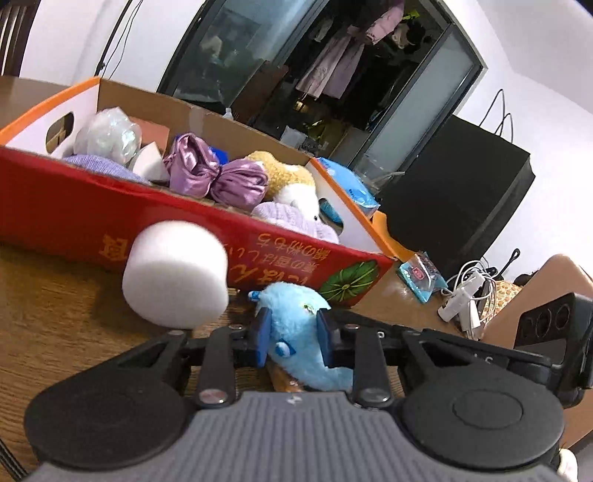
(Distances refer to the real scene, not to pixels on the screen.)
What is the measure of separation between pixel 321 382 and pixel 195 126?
1.040 feet

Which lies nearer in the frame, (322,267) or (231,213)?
(231,213)

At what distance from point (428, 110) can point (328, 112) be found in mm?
1370

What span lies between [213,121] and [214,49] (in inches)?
64.00

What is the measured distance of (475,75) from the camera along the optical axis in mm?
1917

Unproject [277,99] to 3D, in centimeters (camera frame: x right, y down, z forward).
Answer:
(-23.0, -182.7, 304.8)

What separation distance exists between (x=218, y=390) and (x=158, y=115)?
13.02 inches

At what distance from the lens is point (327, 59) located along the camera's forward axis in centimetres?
250.8

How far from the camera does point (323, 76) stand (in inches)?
102.25

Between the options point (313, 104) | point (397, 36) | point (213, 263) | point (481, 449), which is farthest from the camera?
point (313, 104)

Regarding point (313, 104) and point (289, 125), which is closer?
point (313, 104)

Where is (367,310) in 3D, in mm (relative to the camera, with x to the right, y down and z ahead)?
(80, 69, 296)

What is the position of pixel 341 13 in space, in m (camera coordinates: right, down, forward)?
(0.441, -2.250, 1.912)

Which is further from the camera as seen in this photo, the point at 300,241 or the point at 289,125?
the point at 289,125

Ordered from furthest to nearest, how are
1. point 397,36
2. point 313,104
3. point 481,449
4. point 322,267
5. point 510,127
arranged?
point 313,104 > point 397,36 > point 510,127 > point 322,267 > point 481,449

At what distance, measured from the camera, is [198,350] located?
0.089 m

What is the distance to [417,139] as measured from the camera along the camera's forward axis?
236.7 centimetres

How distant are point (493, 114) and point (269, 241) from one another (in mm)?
3167

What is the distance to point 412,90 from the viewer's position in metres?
1.957

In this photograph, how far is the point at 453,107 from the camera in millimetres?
2135

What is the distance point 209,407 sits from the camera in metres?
0.056

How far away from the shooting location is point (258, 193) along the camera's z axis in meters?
0.283

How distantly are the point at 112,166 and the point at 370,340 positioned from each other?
204mm
